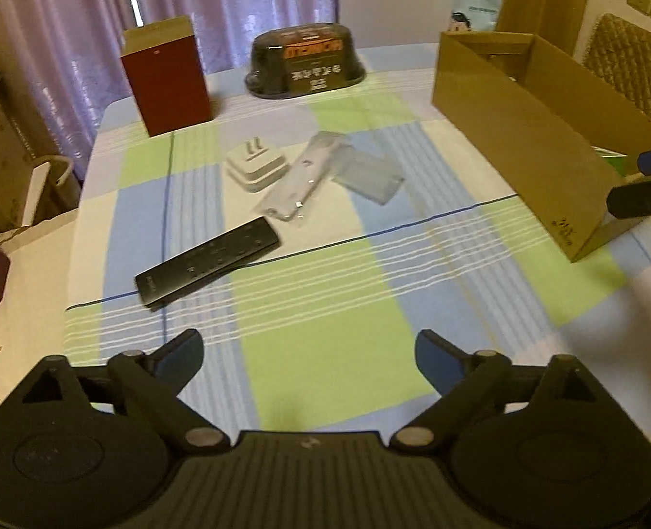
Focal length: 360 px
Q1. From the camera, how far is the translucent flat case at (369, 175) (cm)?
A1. 41.8

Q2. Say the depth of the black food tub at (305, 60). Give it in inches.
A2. 19.3

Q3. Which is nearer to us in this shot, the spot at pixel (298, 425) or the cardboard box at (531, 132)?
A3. spot at pixel (298, 425)

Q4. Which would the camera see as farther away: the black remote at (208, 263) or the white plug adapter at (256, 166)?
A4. white plug adapter

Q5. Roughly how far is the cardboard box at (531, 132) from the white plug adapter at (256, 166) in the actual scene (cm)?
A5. 31.9

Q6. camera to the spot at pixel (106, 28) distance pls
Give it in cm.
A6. 98.5

